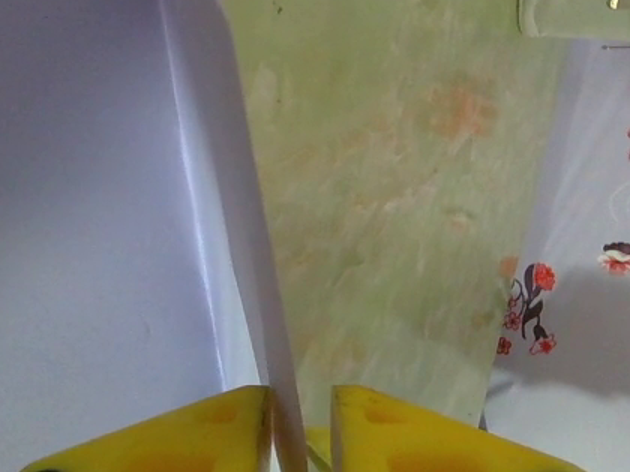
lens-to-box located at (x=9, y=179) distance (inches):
4.5
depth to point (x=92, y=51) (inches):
4.8
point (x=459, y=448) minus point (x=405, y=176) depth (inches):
-8.9
